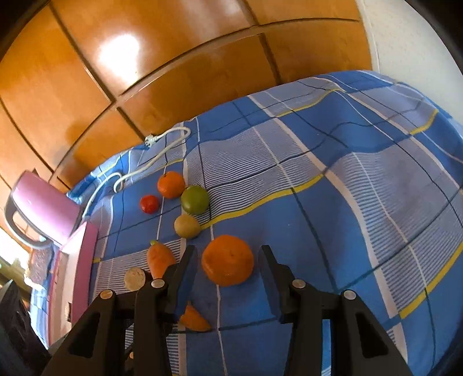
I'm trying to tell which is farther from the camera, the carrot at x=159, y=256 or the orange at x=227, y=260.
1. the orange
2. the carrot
2
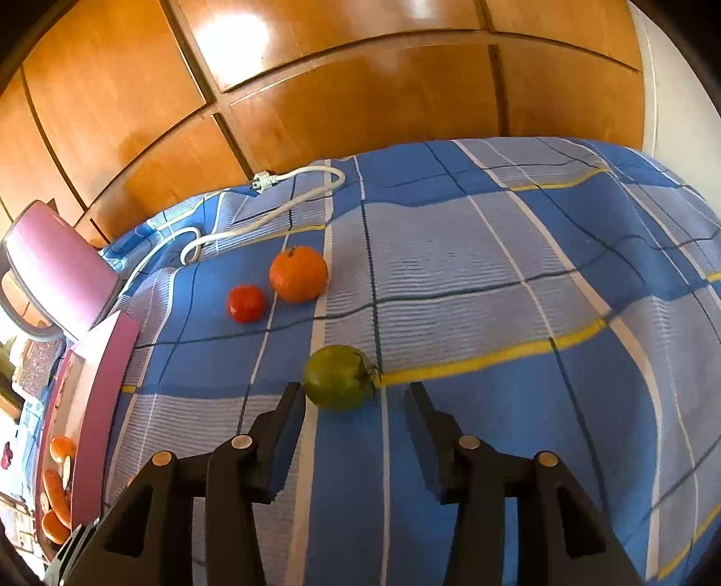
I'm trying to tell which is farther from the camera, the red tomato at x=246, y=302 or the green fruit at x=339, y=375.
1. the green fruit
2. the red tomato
2
